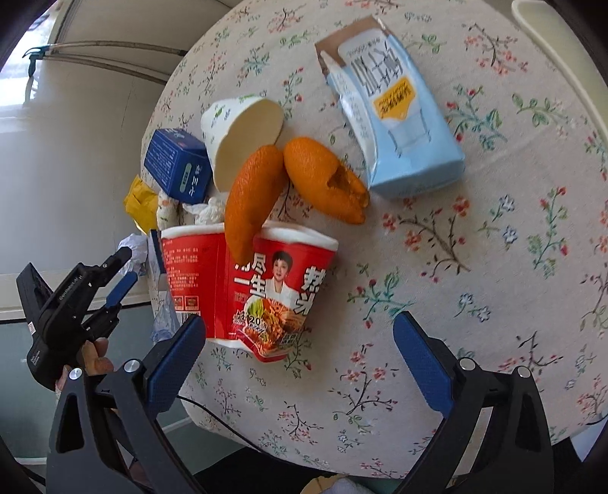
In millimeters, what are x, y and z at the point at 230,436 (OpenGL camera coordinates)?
(-104, -278, -261)

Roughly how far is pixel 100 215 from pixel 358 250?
620 millimetres

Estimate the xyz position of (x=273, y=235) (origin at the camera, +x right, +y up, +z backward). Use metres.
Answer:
(-0.016, 0.010, -0.142)

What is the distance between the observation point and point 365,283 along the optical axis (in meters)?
0.143

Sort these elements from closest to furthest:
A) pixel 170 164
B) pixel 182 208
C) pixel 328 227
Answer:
pixel 328 227
pixel 170 164
pixel 182 208

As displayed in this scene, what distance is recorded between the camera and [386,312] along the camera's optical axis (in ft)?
0.442

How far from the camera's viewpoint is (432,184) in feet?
0.327

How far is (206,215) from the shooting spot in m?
0.201

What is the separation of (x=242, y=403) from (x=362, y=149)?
282 mm

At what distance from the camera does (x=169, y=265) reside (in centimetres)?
16.8

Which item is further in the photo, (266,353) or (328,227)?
(328,227)

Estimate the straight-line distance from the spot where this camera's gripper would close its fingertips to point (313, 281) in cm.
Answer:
2.1

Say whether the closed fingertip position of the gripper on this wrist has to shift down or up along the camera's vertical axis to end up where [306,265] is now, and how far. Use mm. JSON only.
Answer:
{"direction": "up", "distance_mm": 29}

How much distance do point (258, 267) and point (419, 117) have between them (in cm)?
13.3

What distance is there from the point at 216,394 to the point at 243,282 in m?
0.208

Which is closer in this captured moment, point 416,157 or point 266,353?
point 416,157

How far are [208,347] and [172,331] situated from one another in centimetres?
5.1

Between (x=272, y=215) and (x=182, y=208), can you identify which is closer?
(x=272, y=215)

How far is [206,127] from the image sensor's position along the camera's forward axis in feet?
0.601

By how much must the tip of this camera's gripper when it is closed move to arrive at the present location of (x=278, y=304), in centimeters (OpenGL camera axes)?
(-1.4, 0.5, -1.0)

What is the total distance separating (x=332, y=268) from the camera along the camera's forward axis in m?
0.156

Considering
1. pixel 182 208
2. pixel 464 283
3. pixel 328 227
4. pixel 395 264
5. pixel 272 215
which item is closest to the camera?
pixel 464 283

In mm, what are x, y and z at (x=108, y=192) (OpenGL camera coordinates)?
(-509, 158, -457)

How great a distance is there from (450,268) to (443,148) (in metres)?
0.067

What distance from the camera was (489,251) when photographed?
98mm

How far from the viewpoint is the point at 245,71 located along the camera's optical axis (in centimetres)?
19.6

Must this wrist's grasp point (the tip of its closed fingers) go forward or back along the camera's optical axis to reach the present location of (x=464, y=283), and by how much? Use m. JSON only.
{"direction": "back", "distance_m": 0.022}
